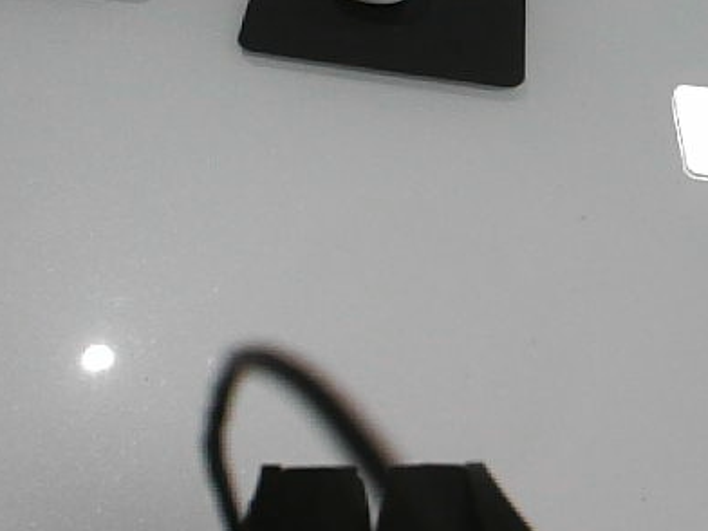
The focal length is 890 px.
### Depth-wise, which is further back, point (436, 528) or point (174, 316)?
point (174, 316)

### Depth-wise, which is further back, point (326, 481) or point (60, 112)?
point (60, 112)

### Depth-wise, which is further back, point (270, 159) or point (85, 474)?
point (270, 159)

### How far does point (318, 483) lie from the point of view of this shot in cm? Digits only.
10.8

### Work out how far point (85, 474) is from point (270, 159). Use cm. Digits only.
18.5

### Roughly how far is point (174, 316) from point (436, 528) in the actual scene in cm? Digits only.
31.3

